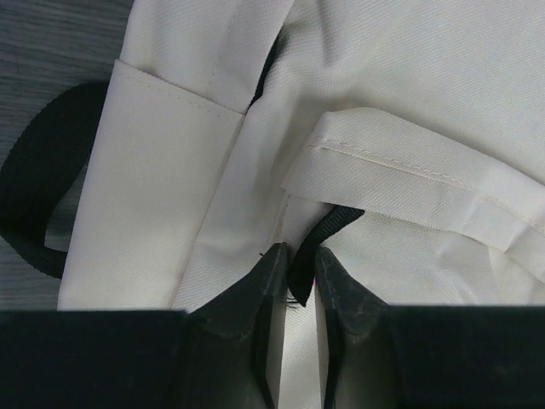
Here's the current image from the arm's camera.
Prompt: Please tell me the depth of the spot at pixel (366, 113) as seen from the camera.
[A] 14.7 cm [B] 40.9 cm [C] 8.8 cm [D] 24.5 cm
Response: A

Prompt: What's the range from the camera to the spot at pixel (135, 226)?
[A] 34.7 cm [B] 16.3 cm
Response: B

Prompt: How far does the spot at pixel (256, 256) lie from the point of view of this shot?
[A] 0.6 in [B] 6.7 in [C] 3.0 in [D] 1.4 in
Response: B

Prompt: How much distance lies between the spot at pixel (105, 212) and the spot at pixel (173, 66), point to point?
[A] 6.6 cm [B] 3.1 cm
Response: A

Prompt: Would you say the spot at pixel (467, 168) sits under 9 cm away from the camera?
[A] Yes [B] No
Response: B

